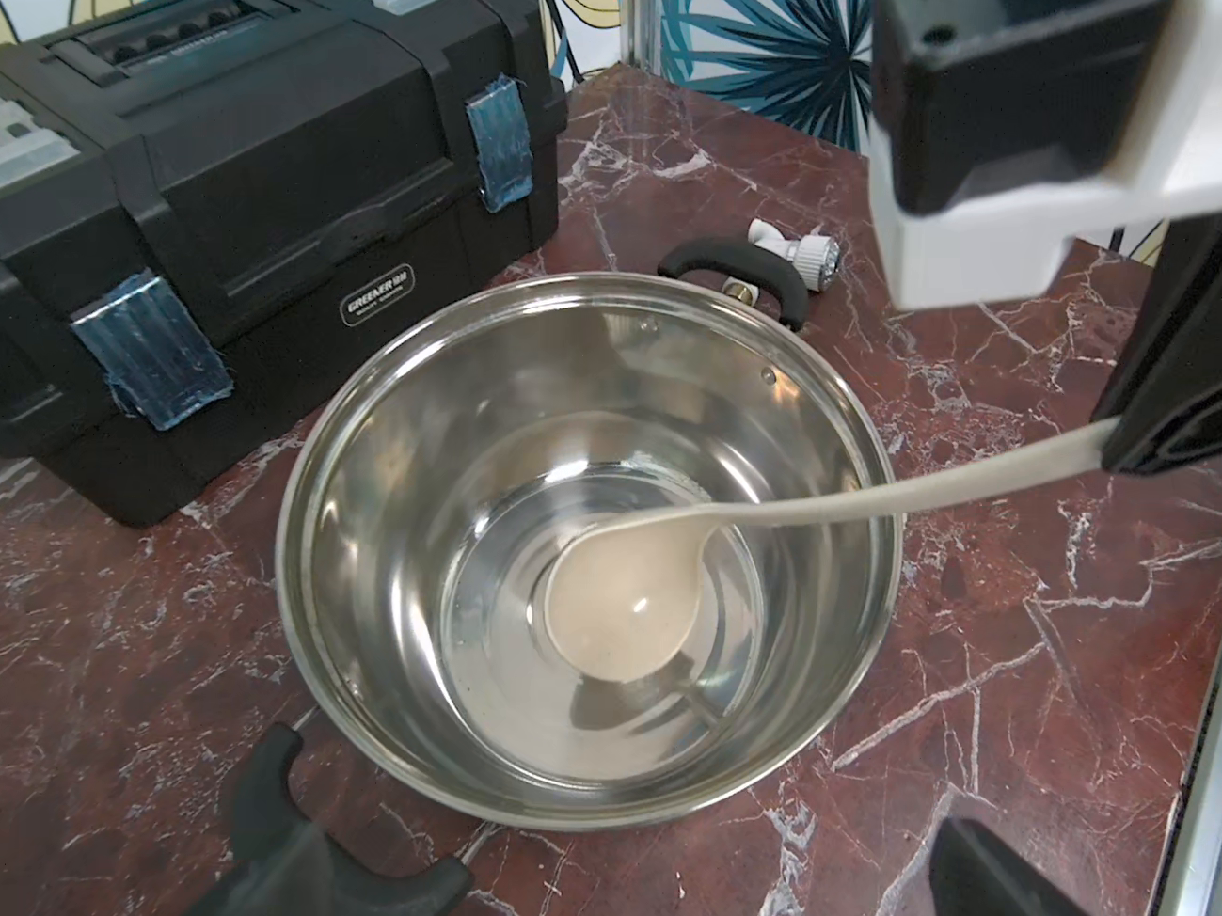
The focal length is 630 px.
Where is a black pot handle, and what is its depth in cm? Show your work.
Pixel: (713, 253)
Edges: (676, 246), (808, 301)
Size in pixels = √((808 - 676)² + (301 - 246)²) = 143 px
Actual size ≈ 8.0 cm
Distance = focal length · actual size / size in pixels = 630 · 8.0 / 143 = 35.2 cm
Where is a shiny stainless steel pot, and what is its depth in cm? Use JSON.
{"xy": [575, 399], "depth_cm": 37.9}
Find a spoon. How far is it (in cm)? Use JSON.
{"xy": [625, 582], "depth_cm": 31.1}
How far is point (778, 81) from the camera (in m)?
0.72
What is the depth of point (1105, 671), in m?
0.35
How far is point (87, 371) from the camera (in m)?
0.31
